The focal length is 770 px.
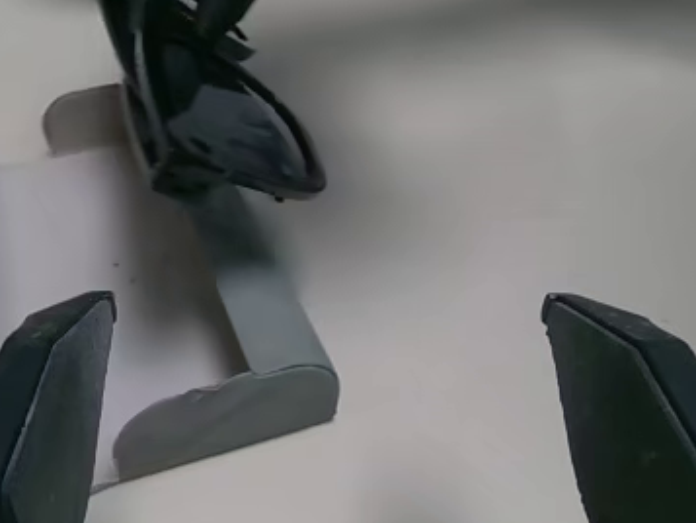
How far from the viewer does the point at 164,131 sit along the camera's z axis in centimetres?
18.0

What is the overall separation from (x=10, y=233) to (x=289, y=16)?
18.9 centimetres

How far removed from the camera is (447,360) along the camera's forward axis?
0.704ft

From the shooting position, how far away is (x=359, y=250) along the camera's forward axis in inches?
9.78

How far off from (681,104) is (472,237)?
123mm

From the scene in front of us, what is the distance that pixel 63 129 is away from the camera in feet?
0.918

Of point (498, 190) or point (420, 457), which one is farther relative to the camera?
point (498, 190)

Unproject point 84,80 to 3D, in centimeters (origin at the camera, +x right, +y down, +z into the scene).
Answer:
(-11.6, -8.0, 33.2)

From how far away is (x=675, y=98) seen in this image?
0.321 m

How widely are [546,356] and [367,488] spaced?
0.066 meters

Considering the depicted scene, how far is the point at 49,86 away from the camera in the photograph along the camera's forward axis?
32.8 centimetres

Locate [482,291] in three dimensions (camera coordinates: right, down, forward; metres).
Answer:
(0.040, 0.009, 0.235)

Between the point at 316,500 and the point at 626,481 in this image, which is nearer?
the point at 626,481

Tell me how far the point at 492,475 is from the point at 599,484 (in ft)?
0.278

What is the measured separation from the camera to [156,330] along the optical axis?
0.721ft

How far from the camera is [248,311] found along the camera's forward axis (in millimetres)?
196

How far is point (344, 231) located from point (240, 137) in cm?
6.8

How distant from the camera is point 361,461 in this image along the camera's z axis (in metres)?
0.190

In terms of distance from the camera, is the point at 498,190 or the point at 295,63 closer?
the point at 498,190

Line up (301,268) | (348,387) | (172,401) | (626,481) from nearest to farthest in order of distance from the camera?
(626,481) → (172,401) → (348,387) → (301,268)

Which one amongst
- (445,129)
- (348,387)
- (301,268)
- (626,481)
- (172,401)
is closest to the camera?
(626,481)

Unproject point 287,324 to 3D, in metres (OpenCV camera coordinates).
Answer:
(-0.015, 0.016, 0.195)

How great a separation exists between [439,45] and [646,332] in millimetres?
273
